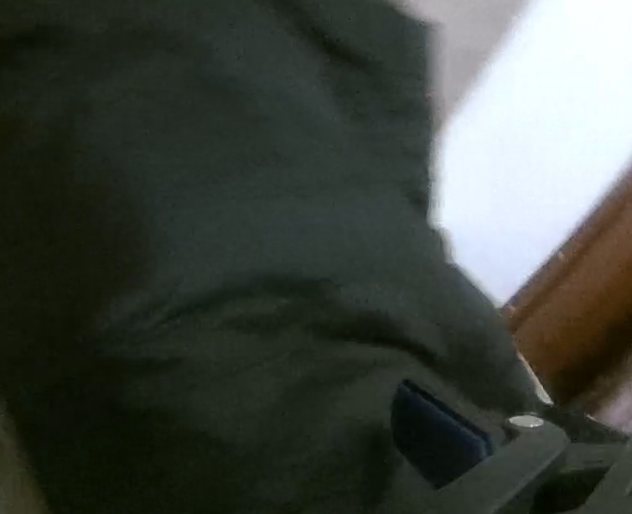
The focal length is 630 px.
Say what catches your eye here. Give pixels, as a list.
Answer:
- dark green-black garment (179, 109)

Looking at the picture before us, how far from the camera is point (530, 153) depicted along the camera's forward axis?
88.9 centimetres

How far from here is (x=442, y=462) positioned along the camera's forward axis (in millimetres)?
118

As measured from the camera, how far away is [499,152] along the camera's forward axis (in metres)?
0.872

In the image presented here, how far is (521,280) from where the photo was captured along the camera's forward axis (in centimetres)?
105.3

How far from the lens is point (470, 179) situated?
34.81 inches

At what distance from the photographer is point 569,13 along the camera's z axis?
757 mm

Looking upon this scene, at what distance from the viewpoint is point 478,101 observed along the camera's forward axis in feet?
2.643
